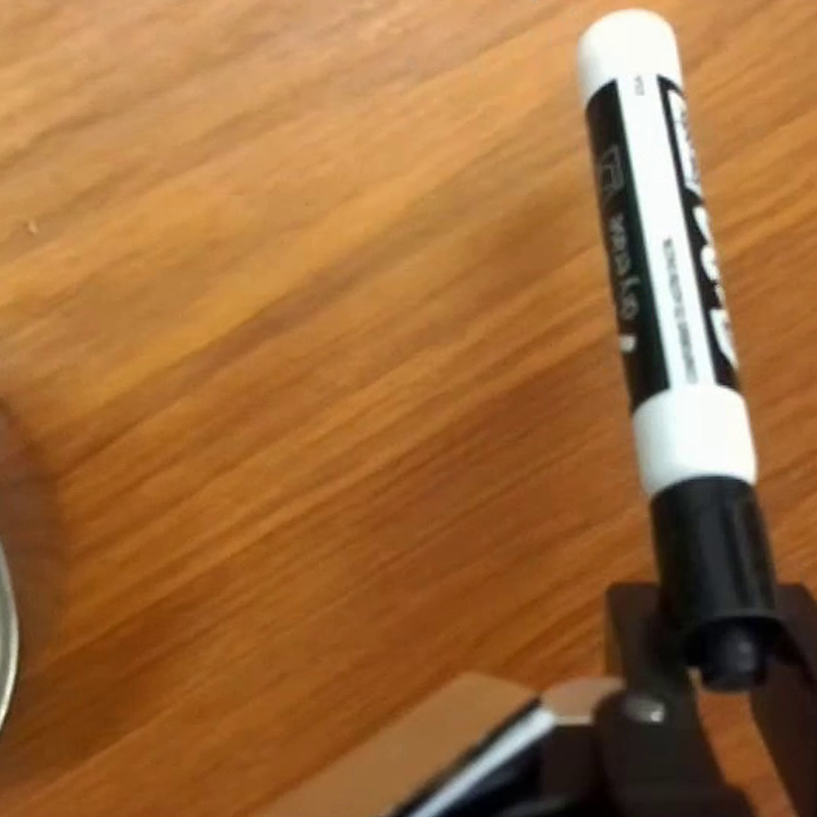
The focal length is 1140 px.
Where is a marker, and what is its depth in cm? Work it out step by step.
Position in the image: (670, 280)
Endpoints: (622, 360), (732, 342)
Size in pixels = sqrt((732 - 622)^2 + (360 - 342)^2) = 111 px
Actual size: about 1.7 cm
Distance = focal length * actual size / size in pixels = 1140 * 1.7 / 111 = 17.5 cm
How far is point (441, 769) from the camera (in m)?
0.11
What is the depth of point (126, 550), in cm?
26.6
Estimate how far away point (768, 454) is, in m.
0.29
